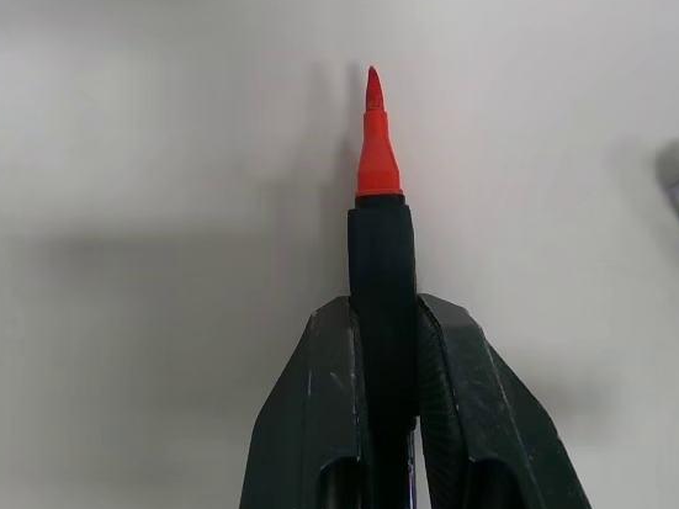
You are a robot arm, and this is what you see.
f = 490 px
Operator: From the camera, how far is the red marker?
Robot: Roughly 9.3 centimeters.
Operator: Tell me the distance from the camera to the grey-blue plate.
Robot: I can't tell, because I don't see any grey-blue plate.
